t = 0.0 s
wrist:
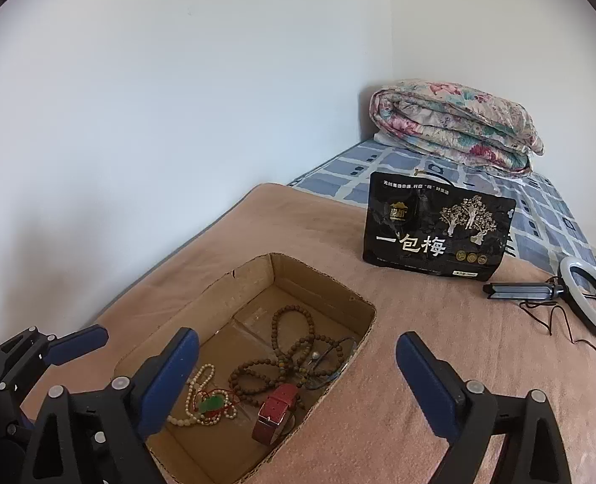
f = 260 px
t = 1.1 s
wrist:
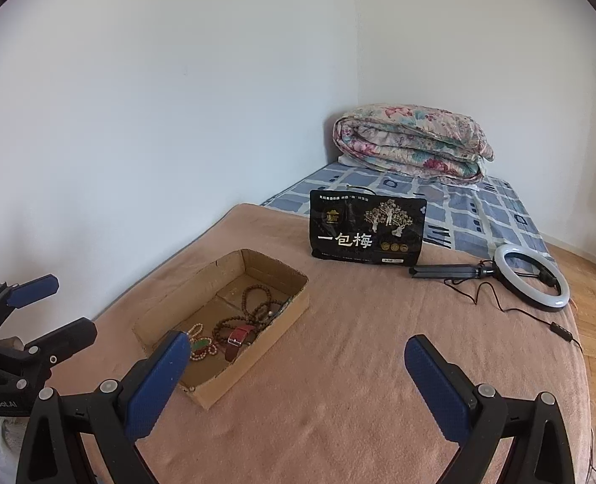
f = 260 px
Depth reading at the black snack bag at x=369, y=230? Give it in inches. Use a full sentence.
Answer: Seen from the camera, the black snack bag at x=369, y=230 lies at a depth of 20.1 in.
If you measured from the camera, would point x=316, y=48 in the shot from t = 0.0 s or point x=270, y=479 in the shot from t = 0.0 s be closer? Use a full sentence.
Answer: Between point x=316, y=48 in the shot from t = 0.0 s and point x=270, y=479 in the shot from t = 0.0 s, the one more in the foreground is point x=270, y=479 in the shot from t = 0.0 s.
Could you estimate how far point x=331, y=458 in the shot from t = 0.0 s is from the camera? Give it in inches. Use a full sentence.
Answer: The range from the camera to point x=331, y=458 in the shot from t = 0.0 s is 7.2 in.
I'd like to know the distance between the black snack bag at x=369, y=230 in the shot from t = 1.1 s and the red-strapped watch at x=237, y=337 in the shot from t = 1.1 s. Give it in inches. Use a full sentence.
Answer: The distance separating the black snack bag at x=369, y=230 in the shot from t = 1.1 s and the red-strapped watch at x=237, y=337 in the shot from t = 1.1 s is roughly 13.0 in.
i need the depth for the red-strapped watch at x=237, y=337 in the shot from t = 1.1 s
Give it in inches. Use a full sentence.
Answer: The red-strapped watch at x=237, y=337 in the shot from t = 1.1 s appears at a camera distance of 12.5 in.
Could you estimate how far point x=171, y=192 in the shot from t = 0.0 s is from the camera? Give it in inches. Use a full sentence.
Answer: The distance from the camera to point x=171, y=192 in the shot from t = 0.0 s comes out to 16.5 in.
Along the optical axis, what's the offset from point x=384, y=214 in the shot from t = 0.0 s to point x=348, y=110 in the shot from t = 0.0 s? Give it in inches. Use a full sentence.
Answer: Taking point x=384, y=214 in the shot from t = 0.0 s as the reference, point x=348, y=110 in the shot from t = 0.0 s is farther away by 20.2 in.
